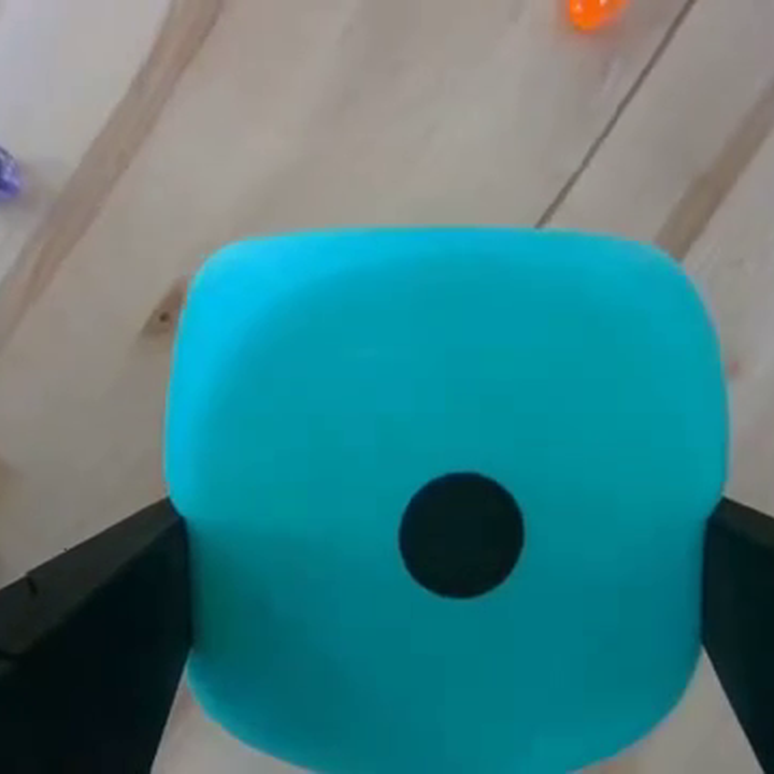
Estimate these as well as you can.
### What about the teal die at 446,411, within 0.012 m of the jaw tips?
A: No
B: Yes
A

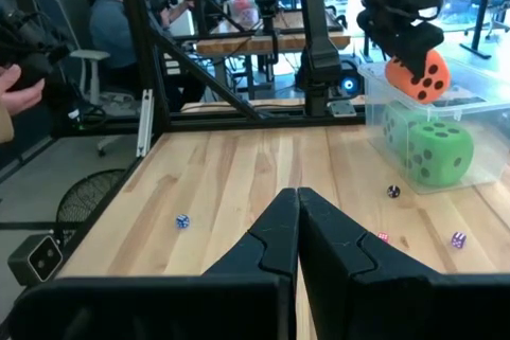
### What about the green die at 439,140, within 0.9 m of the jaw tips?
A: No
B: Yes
B

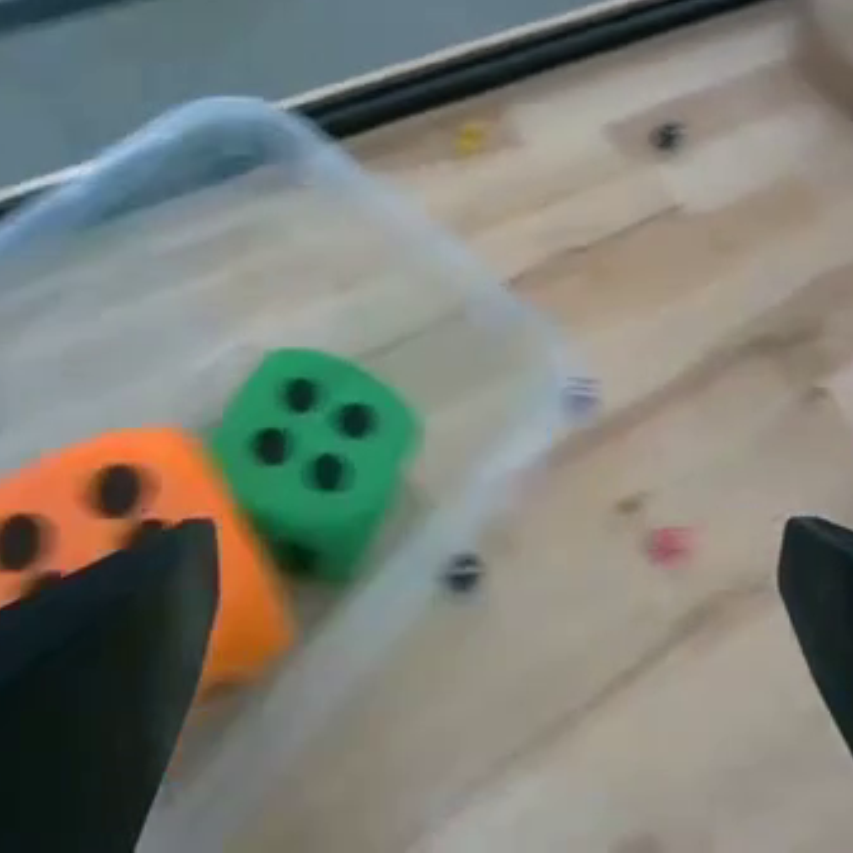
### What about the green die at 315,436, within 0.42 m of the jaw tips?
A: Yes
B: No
A

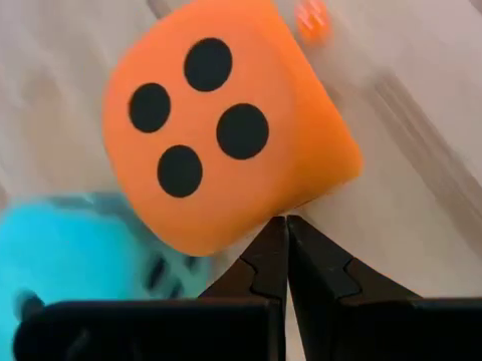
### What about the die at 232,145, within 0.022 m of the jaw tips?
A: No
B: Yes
A

